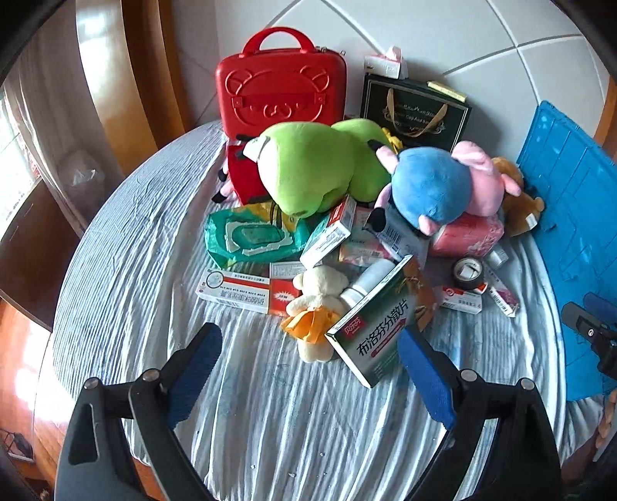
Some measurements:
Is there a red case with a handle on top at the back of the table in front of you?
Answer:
Yes, there is.
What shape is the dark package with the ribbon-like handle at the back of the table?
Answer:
Rectangular, like a box.
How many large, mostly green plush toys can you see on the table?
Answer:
One.
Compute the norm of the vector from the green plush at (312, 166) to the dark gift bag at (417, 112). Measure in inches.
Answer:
around 16.0 in
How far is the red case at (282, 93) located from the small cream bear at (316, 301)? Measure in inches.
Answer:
around 17.1 in
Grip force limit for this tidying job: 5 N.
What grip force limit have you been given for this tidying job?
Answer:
My grip force limit for this job is 5 N.
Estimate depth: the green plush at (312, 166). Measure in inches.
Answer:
around 10.3 in
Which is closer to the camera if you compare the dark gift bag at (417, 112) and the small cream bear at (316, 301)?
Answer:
the small cream bear
